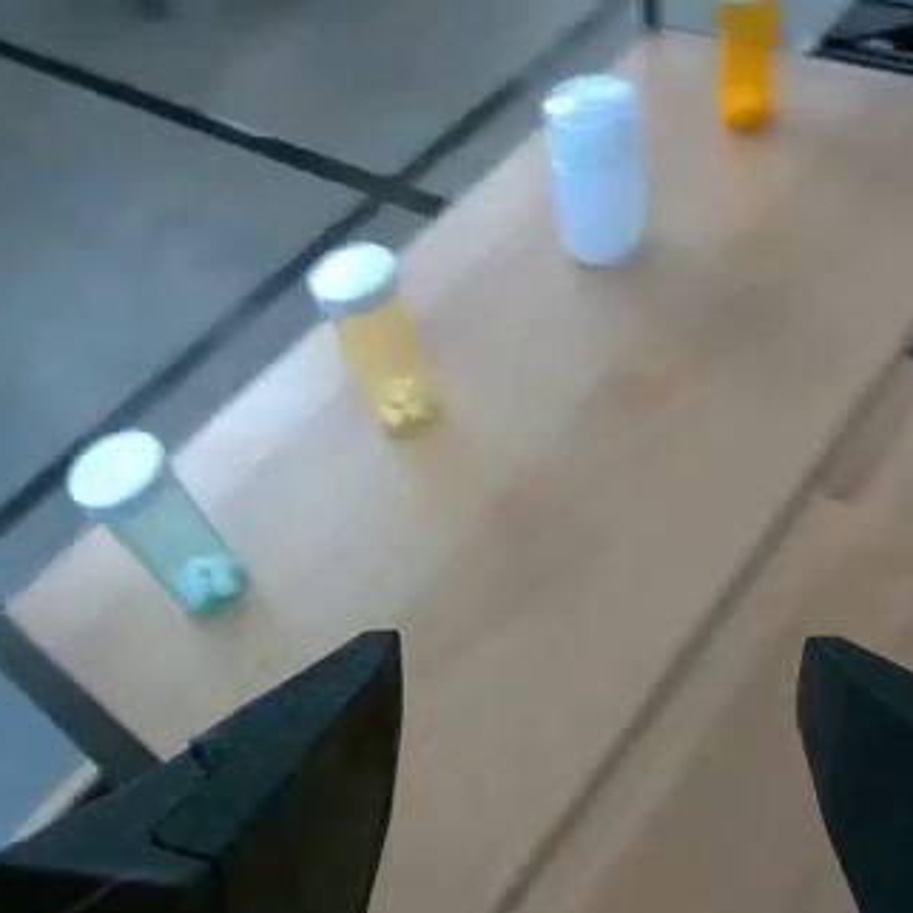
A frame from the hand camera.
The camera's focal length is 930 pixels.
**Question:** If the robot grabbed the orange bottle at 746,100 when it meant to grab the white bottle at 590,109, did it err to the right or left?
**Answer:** Right.

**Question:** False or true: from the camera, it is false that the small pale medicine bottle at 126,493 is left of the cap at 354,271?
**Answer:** False.

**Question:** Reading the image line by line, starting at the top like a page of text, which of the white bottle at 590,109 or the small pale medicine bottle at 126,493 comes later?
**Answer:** The small pale medicine bottle.

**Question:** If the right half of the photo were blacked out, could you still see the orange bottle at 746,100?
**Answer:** No.

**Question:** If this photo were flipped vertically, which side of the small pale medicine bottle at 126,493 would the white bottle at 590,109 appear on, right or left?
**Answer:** Right.

